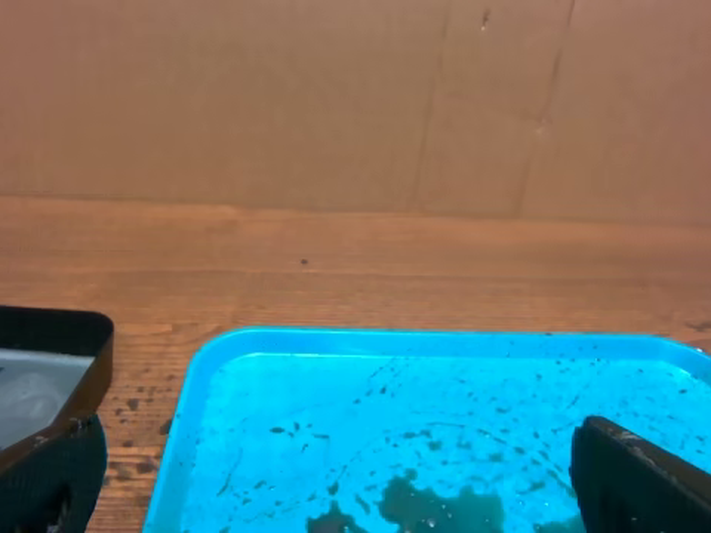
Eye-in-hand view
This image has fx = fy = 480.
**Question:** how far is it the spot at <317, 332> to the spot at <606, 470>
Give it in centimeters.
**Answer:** roughly 29.0 cm

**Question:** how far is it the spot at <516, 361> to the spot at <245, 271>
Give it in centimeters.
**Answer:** roughly 25.7 cm

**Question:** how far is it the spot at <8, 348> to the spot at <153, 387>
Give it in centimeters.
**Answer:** roughly 10.7 cm

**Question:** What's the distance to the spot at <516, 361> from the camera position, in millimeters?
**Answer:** roughly 381 mm

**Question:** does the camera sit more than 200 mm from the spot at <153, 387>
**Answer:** yes

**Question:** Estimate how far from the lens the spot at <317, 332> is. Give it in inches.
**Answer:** roughly 14.4 in

